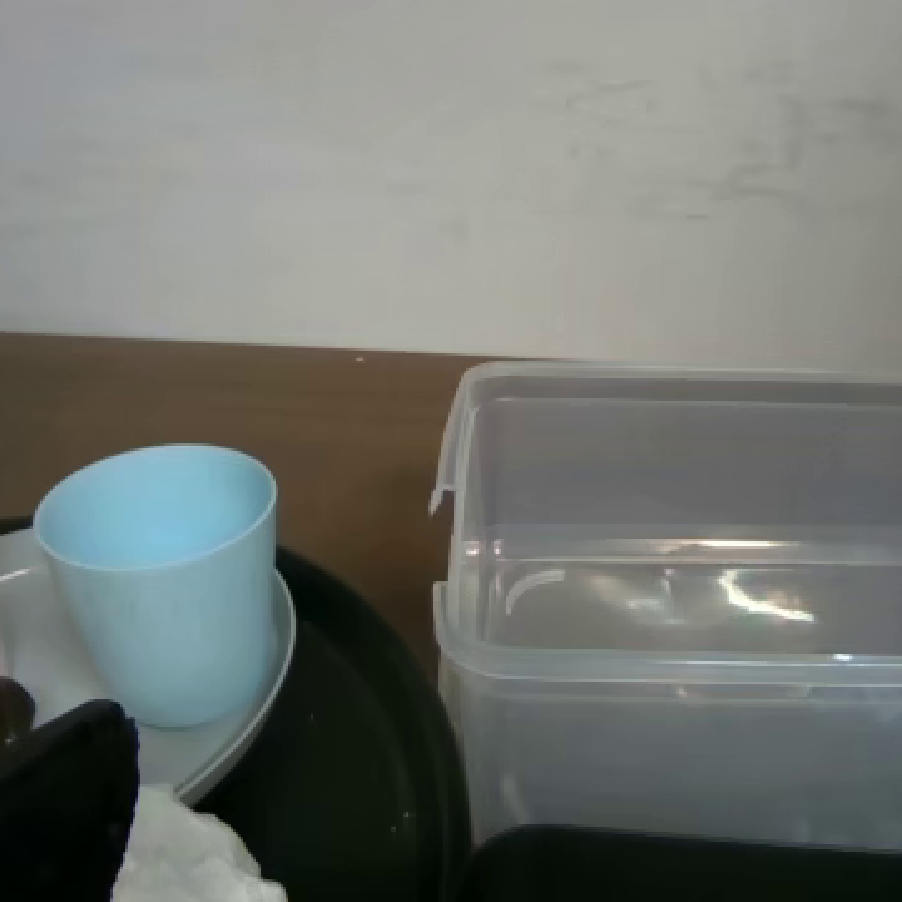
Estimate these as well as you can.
The blue cup — how long is it?
3.9 inches
Can you estimate how wide the blue cup actually is?
2.6 inches
